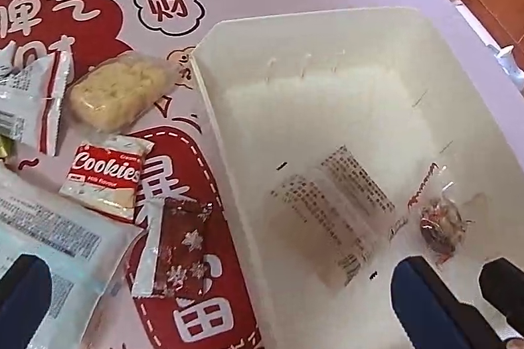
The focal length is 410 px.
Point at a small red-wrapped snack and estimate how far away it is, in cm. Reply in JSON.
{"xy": [173, 268], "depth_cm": 29.5}
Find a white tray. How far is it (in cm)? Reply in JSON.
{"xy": [291, 88], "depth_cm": 39.8}
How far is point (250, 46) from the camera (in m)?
0.351
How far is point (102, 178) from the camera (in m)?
0.325
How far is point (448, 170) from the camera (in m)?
0.354
